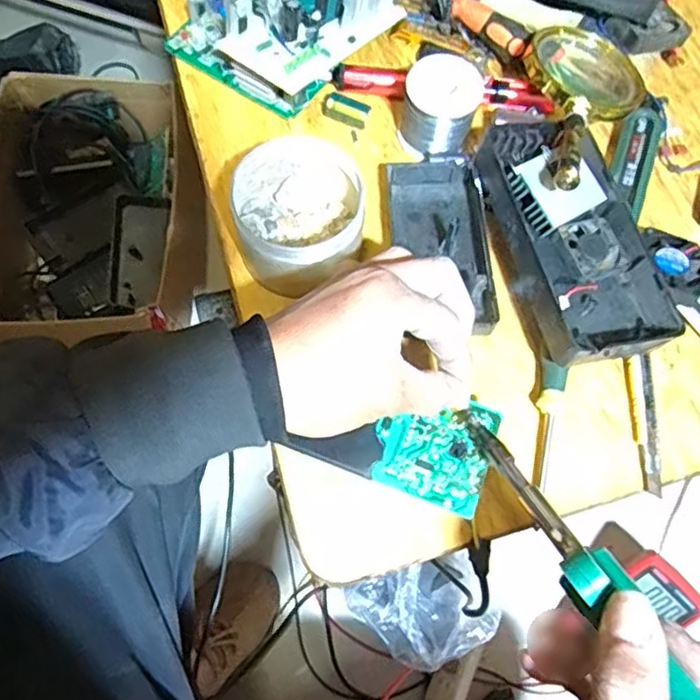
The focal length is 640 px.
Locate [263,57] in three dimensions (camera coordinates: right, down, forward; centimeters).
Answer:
(-6.2, -21.0, 45.8)

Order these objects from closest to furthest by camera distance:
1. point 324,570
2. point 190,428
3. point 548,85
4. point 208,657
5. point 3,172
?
point 190,428
point 324,570
point 548,85
point 208,657
point 3,172

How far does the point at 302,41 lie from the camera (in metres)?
0.467

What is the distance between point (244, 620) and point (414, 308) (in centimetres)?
62.8

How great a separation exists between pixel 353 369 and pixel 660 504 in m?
0.804

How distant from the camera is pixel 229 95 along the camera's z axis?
0.487 metres

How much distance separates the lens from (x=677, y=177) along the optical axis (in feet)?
1.579

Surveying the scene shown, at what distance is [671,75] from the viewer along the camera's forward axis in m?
0.512

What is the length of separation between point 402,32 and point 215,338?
34.4cm

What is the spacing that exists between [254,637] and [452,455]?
566 mm

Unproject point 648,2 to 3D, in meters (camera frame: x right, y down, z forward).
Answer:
(0.226, -0.264, 0.484)

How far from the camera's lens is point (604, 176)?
43.2 centimetres

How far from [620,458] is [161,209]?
0.720 metres

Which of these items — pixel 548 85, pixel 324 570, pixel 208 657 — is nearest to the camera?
pixel 324 570

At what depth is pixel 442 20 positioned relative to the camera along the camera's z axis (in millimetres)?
497

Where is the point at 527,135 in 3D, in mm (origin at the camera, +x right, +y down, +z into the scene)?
(122, -148, 441)

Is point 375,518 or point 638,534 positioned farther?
point 638,534

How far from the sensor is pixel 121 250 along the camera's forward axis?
35.02 inches

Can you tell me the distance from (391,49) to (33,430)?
0.411 m

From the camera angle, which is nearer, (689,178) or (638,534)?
(689,178)

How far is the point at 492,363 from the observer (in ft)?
1.373

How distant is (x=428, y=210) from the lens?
458mm

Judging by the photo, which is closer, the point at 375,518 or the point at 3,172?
the point at 375,518
